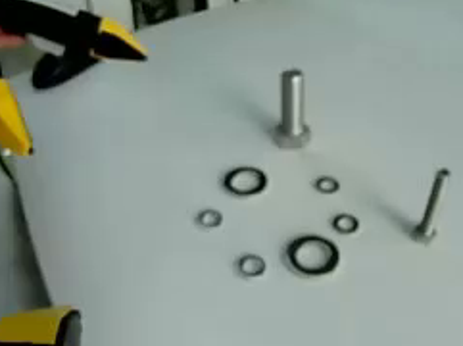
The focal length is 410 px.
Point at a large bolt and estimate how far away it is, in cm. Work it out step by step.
Location: (291, 133)
Edges: (292, 70), (292, 147)
Span in pixels = 147 - 70 = 77 px
Actual span ≈ 6.7 cm
Depth = focal length * actual span / span in pixels = 410 * 6.7 / 77 = 35.7 cm
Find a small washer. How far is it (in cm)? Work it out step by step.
Location: (329, 266)
Edges: (287, 255), (339, 255)
Span in pixels = 339 - 287 = 52 px
Actual span ≈ 3.4 cm
Depth = focal length * actual span / span in pixels = 410 * 3.4 / 52 = 26.8 cm
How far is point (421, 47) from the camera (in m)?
0.539
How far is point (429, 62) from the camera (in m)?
0.496
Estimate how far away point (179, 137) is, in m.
0.373
